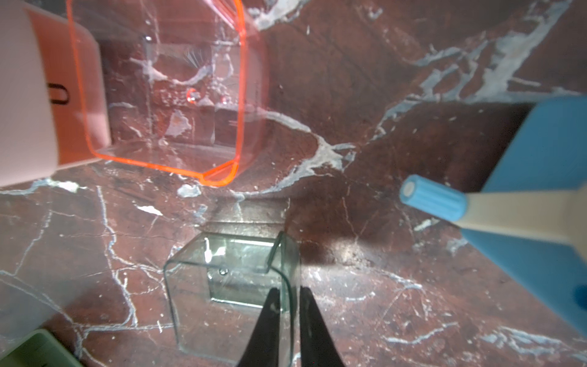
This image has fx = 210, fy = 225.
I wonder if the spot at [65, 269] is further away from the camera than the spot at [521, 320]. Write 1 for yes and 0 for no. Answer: 1
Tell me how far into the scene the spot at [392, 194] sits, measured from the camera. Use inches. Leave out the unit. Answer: 3.8
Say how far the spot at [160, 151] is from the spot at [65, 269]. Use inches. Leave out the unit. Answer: 4.4
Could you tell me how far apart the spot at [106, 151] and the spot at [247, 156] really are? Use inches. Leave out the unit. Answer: 2.9
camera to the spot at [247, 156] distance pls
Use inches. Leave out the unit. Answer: 3.9
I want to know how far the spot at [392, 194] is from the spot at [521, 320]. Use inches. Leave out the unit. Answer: 3.6
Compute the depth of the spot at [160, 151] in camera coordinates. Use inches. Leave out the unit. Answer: 4.2
